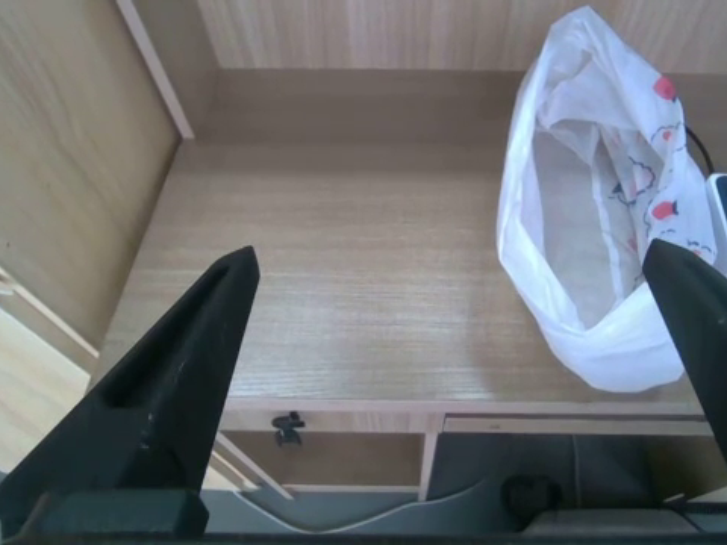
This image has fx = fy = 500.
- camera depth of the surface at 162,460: 8cm
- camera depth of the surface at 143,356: 9cm
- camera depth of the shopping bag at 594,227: 51cm
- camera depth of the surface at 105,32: 49cm
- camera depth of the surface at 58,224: 45cm
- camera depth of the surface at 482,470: 103cm
